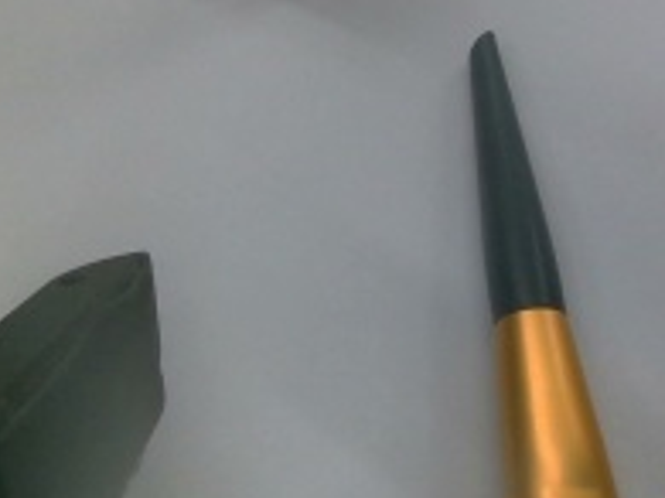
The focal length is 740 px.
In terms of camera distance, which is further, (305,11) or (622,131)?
(305,11)

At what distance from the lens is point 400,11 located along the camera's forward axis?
0.24 m

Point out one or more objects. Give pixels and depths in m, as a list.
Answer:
- makeup brush (530,356): 0.154 m

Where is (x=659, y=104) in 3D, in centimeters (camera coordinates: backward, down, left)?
(-20.2, -4.1, -9.3)

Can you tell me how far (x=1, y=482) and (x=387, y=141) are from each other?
158mm

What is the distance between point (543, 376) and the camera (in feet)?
0.49

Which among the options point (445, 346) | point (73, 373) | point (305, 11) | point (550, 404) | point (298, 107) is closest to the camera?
point (73, 373)

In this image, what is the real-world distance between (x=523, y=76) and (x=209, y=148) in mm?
94

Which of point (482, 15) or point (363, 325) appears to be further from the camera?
point (482, 15)

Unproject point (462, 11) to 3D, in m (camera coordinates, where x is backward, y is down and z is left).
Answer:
(-0.233, -0.076, -0.042)

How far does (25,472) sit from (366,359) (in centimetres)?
11.3

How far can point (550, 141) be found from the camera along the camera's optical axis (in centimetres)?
20.1

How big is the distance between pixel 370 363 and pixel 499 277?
0.04 m

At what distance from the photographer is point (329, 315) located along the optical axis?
184 millimetres

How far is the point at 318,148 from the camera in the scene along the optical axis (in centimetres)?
21.3

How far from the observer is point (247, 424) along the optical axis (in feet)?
0.57

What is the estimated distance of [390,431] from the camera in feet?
0.54

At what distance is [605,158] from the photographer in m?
0.20
